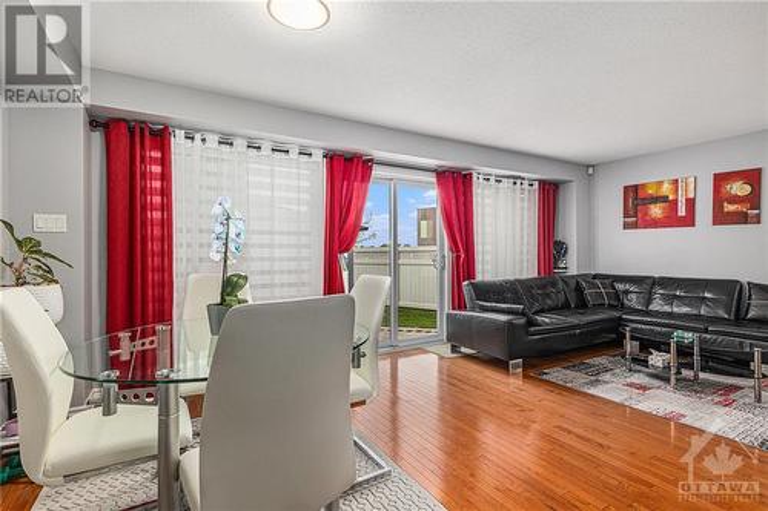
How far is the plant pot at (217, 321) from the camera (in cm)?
177.1
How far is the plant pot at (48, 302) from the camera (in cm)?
223.8
